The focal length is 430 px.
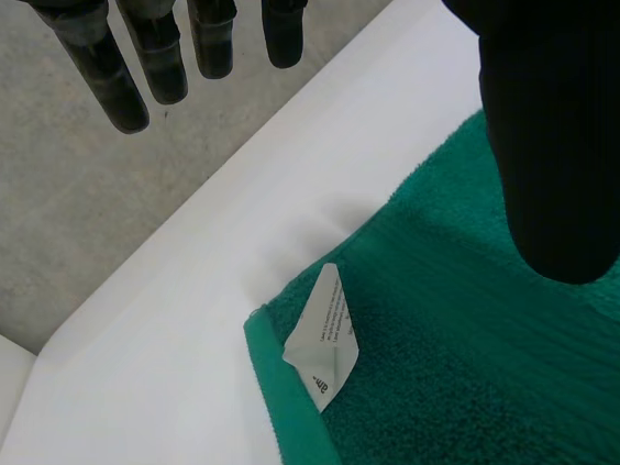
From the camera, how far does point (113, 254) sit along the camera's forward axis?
0.585 meters

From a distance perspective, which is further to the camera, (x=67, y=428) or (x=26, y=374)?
(x=26, y=374)

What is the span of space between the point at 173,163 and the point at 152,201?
60 millimetres

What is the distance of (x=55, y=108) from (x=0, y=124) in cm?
6.4

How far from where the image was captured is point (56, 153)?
1.719ft

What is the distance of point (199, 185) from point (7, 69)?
0.846ft

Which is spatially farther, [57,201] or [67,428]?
[57,201]

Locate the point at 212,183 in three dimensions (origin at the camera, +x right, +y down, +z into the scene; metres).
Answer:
(-0.131, -0.066, 0.575)

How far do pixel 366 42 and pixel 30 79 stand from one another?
0.416 metres

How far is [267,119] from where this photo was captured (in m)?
0.608

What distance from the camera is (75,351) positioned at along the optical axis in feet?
1.548

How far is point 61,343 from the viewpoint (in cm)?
52.5

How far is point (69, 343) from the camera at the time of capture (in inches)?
19.76

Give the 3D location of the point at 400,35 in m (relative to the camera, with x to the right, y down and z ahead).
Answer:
(0.105, -0.228, 0.497)

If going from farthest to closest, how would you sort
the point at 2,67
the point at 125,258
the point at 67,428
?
the point at 125,258 → the point at 2,67 → the point at 67,428

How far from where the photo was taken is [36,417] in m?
0.411

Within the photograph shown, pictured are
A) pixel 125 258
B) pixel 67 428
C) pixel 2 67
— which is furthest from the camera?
pixel 125 258

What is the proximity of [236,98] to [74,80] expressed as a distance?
0.657ft

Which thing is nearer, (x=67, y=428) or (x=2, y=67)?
(x=67, y=428)

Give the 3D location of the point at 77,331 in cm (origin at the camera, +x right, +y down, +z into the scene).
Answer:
(-28.2, 12.0, 51.4)

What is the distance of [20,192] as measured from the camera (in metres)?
0.522

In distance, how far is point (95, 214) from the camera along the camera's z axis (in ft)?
1.842

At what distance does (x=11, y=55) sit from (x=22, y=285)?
0.937 ft
